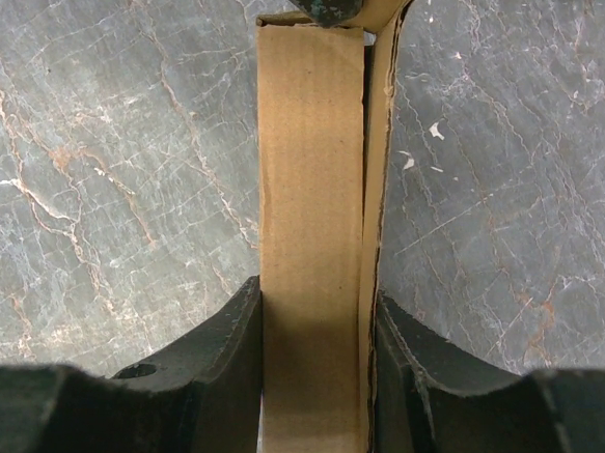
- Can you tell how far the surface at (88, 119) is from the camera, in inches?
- Roughly 10.0 in.
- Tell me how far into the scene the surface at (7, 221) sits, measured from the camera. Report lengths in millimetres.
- Roughly 255 mm.
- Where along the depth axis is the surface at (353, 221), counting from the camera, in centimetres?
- Roughly 12.8 cm.
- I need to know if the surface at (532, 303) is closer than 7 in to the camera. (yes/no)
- No.
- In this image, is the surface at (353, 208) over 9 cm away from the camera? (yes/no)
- Yes.
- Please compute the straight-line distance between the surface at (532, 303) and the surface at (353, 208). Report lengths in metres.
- Roughly 0.206 m.
